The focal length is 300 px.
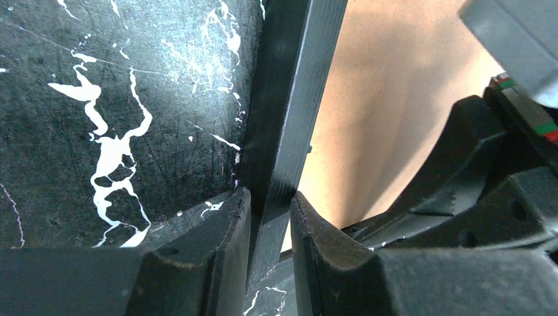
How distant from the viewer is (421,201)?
16.1 cm

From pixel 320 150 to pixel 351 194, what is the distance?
54 mm

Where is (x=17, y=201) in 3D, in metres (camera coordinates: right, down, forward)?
(-0.089, 0.015, 0.101)

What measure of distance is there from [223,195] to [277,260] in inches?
1.90

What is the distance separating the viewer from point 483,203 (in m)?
0.126

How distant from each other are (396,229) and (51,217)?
0.559 ft

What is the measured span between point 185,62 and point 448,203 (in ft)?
0.482

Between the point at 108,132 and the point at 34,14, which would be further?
the point at 108,132

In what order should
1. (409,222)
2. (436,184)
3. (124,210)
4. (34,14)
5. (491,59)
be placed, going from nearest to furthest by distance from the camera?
(34,14)
(124,210)
(436,184)
(409,222)
(491,59)

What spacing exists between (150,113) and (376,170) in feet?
0.483

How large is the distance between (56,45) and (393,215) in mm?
173

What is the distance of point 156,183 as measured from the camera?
129 mm

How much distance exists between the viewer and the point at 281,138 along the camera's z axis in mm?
123

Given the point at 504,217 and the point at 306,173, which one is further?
the point at 306,173

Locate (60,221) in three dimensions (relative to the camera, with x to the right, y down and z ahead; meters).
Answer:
(-0.083, 0.024, 0.112)

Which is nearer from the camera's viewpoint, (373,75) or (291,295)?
(373,75)

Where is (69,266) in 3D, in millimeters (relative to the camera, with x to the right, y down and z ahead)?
(-22, 12, 32)

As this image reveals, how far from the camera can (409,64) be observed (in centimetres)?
17.3

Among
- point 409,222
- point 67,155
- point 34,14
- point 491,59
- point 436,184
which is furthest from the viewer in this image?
point 491,59

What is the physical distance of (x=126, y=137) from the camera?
0.112m

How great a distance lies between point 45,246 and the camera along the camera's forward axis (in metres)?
0.113

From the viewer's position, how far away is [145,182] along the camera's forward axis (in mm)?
126

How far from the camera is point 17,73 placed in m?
0.085
